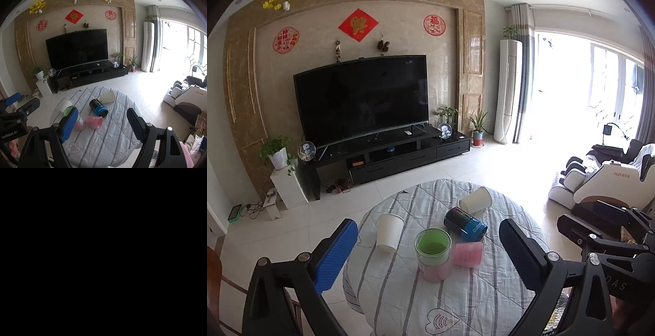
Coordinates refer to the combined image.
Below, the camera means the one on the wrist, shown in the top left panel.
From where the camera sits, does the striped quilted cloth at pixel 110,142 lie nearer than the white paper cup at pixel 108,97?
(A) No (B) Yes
B
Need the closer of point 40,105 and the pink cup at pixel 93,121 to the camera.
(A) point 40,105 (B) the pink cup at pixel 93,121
B
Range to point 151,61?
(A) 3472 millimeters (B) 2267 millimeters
B
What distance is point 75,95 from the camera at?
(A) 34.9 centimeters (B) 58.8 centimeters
B
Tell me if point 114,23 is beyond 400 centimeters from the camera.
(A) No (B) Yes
A
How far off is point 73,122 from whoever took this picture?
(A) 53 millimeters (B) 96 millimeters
B
